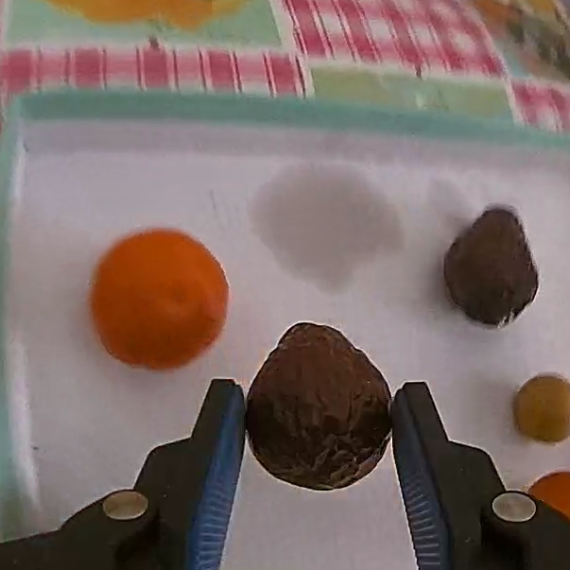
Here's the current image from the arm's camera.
Is the orange at (157, 287) narrow enough for a parallel gripper with a 1.9 centimeters stroke?
no
The tray at (330, 215) stays where it is. Does the orange at (157, 287) need to be moved left or right to reach it?
right
Destination is the tray at (330, 215). Moving the orange at (157, 287) there: closer to the camera or farther from the camera?
farther
